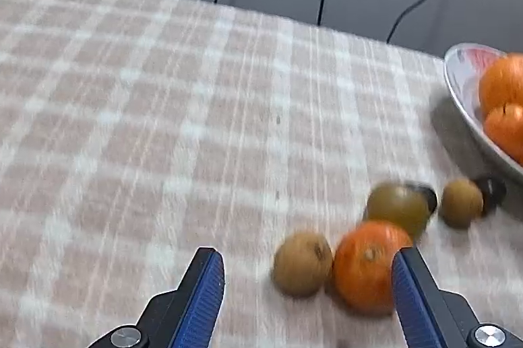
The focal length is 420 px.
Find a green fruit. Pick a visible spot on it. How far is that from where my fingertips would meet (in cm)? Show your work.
Where the fingertips would meet: pixel (308, 259), depth ≈ 13.1 cm
Green fruit: pixel (396, 203), depth ≈ 19.1 cm
Ahead = object depth - fingertip depth = 19.1 - 13.1 = 6.0 cm
Right of the fingertips ≈ 4.2 cm
Down from the fingertips ≈ -1.0 cm
Total distance = sqrt(ahead^2 + right^2 + down^2) = sqrt(6.0^2 + 4.2^2 + (-1.0)^2) = 7.4 cm
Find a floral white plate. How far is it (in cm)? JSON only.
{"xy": [468, 60], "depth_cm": 32.9}
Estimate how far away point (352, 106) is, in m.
0.283
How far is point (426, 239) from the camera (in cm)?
21.9
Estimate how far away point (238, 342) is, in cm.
15.0
